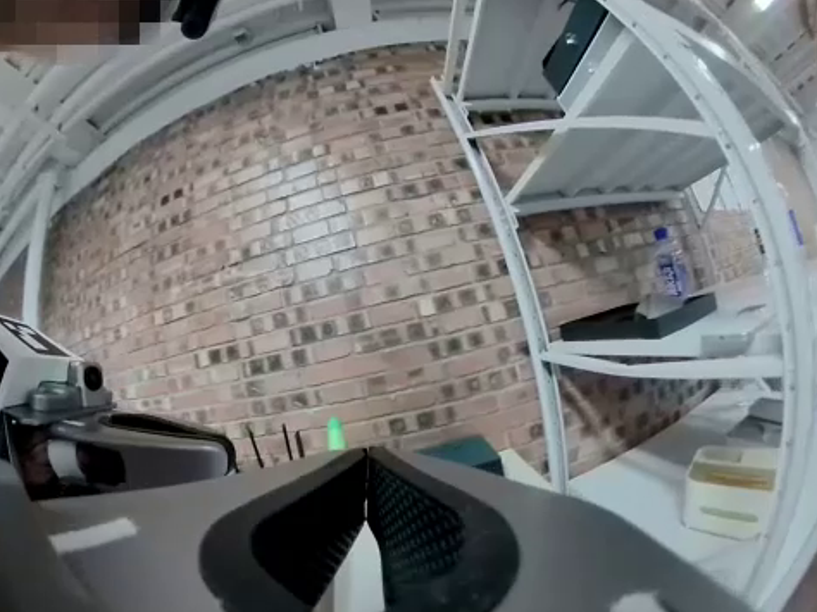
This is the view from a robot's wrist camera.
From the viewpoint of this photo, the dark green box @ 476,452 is 55.1 centimeters away.
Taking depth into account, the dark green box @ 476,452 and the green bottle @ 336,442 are 32.4 centimeters apart.
